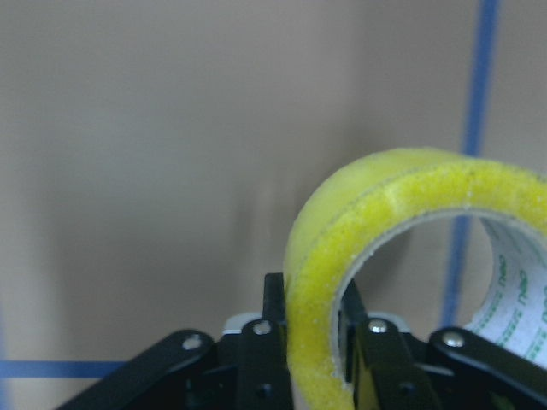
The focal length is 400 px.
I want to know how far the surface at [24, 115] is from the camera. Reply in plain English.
The surface at [24, 115] sits about 15.8 centimeters away.
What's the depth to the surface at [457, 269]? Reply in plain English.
It's 19.8 centimeters away.
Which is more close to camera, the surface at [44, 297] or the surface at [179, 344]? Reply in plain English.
It's the surface at [179, 344].
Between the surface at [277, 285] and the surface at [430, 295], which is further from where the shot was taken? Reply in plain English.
The surface at [430, 295] lies farther out.
